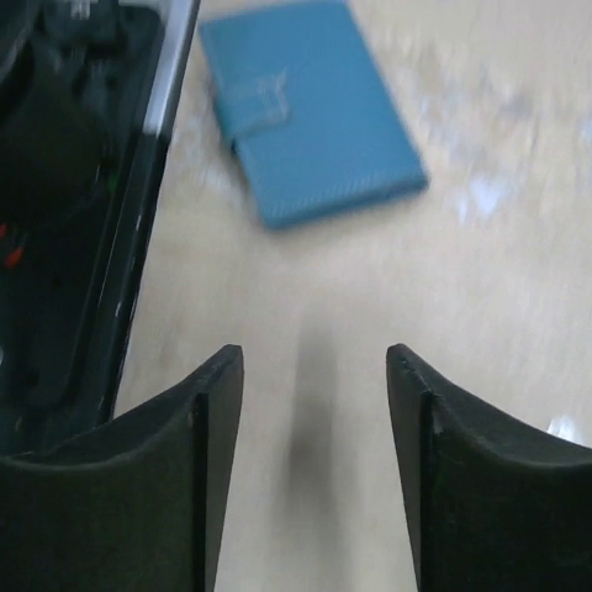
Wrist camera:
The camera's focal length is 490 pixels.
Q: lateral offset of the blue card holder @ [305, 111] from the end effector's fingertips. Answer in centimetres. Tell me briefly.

Looks like 0.4 cm left.

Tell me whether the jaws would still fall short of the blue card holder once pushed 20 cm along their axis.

nope

